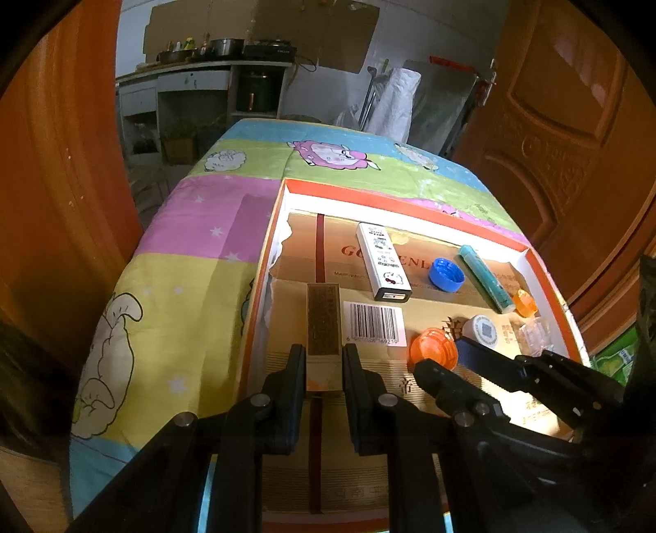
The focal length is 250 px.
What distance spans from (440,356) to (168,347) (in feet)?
0.527

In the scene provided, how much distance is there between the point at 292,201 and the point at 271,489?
0.209 metres

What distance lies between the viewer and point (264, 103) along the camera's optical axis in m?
1.242

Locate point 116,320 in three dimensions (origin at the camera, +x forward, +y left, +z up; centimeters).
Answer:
(11.8, 13.3, -2.2)

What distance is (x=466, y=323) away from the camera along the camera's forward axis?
165 millimetres

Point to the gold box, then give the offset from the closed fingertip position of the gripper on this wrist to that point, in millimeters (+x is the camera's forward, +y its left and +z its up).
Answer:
[324, 324], offset (-3, 0, 15)

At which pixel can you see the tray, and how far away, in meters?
(408, 208), 0.215 meters

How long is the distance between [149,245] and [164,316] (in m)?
0.069

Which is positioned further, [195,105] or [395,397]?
[195,105]

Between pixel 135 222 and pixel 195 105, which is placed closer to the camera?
pixel 135 222

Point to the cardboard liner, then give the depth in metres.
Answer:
[435,299], 0.180 metres

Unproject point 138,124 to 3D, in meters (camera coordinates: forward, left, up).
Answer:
(1.120, 1.315, 1.146)

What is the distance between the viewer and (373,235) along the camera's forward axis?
199mm

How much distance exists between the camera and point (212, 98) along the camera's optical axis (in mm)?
1136

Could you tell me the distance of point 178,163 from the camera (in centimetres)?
139.1

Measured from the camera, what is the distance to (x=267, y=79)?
111.6 cm

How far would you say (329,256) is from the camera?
189 millimetres

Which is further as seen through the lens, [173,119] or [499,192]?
[173,119]

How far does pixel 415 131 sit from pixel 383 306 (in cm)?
168.9

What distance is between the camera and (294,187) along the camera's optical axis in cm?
20.1
